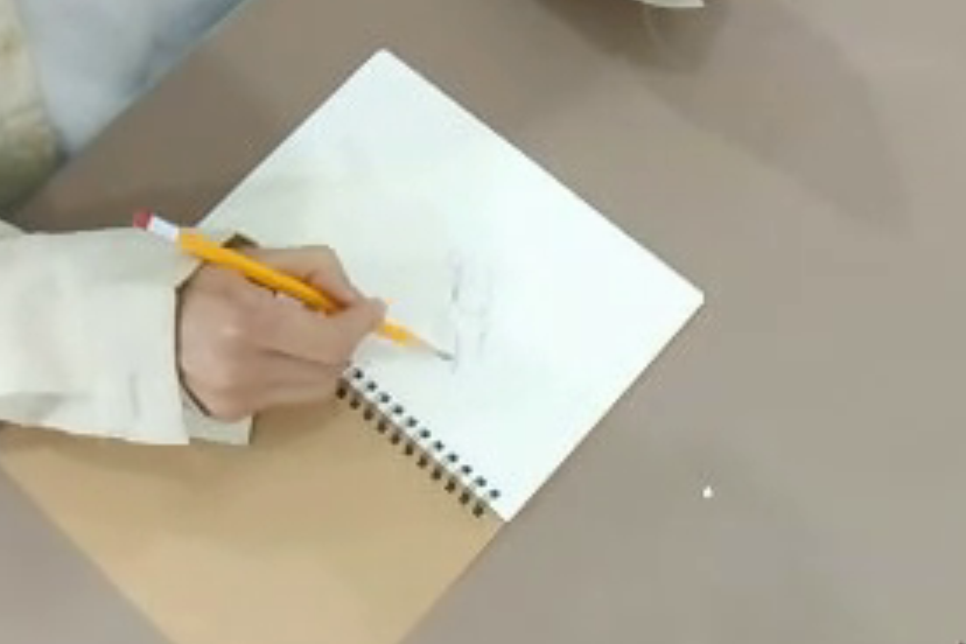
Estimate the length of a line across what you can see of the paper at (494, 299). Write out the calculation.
Real size: about 20.5 cm
Edges: (313, 118), (605, 410)
Size in the image = sqrt((605 - 313)^2 + (410 - 118)^2) = 413 px
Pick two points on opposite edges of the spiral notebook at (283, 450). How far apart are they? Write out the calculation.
Real size: about 27.8 cm
Edges: (141, 606), (541, 171)
Size in the image = sqrt((541 - 141)^2 + (606 - 171)^2) = 591 px
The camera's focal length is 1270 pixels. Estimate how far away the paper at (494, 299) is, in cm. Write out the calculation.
Depth = focal length * real size / size in the image = 1270 * 20.5 / 413 = 63.0 cm
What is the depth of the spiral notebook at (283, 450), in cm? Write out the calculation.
Depth = focal length * real size / size in the image = 1270 * 27.8 / 591 = 59.7 cm
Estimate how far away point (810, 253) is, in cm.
59.1
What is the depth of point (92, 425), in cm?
53.1
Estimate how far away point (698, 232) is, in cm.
59.6
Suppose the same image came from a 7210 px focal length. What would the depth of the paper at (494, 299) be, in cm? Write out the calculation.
Depth = focal length * real size / size in the image = 7210 * 20.5 / 413 = 357.9 cm
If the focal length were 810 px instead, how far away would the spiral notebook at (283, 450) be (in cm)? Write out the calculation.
Depth = focal length * real size / size in the image = 810 * 27.8 / 591 = 38.1 cm
